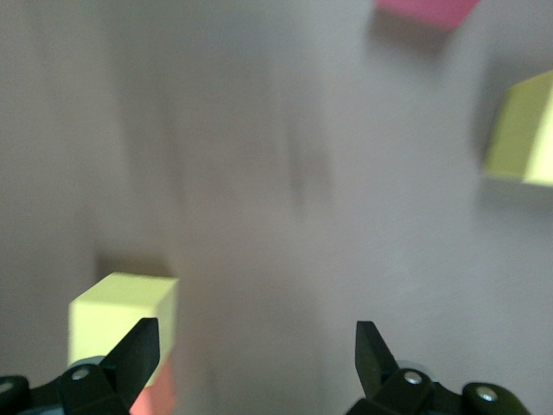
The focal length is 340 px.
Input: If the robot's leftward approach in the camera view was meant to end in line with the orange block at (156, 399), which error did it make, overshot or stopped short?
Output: stopped short
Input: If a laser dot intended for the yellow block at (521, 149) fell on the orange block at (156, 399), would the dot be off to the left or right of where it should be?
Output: left
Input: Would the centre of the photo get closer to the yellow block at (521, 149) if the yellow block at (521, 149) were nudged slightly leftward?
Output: yes
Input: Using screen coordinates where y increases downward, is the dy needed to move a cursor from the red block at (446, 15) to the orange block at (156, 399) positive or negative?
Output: positive
